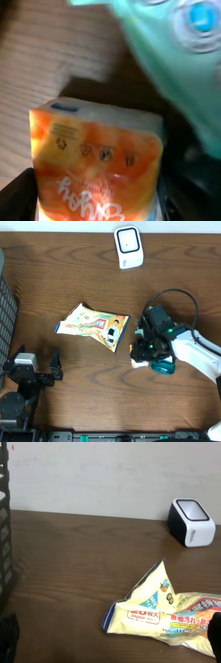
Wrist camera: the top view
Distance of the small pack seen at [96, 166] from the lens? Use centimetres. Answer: 7.3 centimeters
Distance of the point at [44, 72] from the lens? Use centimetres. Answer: 9.6 centimeters
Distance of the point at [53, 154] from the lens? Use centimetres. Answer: 7.6 centimeters
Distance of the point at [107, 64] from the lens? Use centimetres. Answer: 8.8 centimeters
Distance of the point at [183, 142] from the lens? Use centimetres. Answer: 9.1 centimeters
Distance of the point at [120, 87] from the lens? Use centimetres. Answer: 9.0 centimeters
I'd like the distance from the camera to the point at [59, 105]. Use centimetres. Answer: 8.4 centimeters
